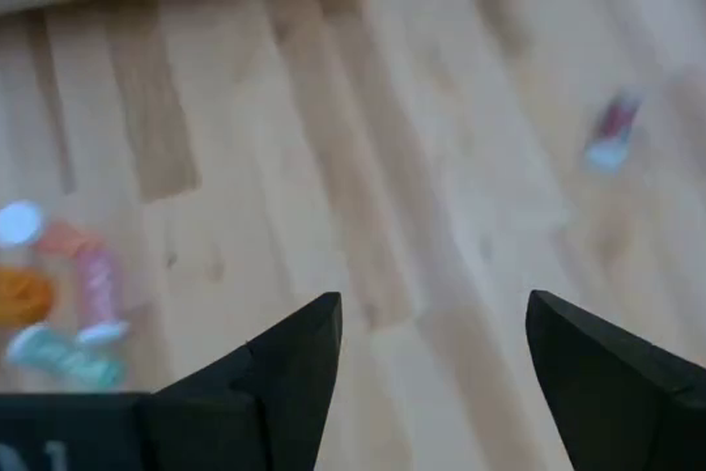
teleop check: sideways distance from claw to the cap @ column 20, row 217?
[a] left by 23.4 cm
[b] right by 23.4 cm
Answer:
a
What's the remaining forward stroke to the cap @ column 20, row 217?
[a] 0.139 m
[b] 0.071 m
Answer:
a
